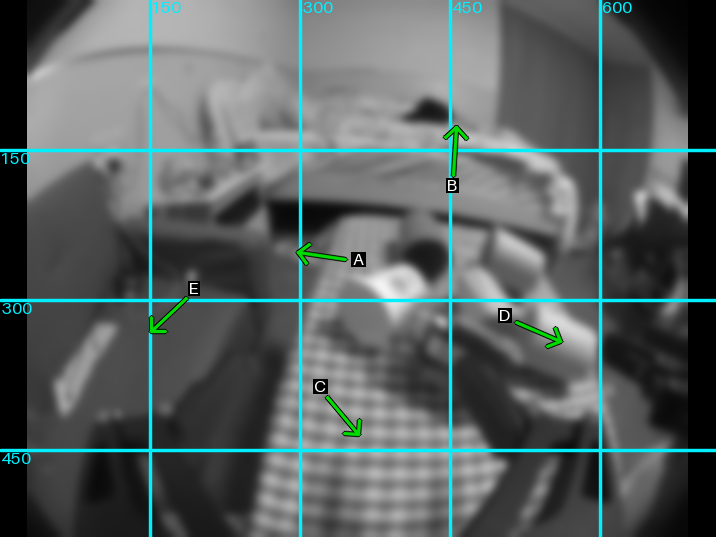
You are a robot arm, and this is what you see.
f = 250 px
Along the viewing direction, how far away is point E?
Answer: approx. 48.8 cm
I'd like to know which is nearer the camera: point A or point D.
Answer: point D
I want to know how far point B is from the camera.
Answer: approx. 140.6 cm
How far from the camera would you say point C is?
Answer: approx. 18.6 cm
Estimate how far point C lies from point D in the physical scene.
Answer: approx. 21.7 cm
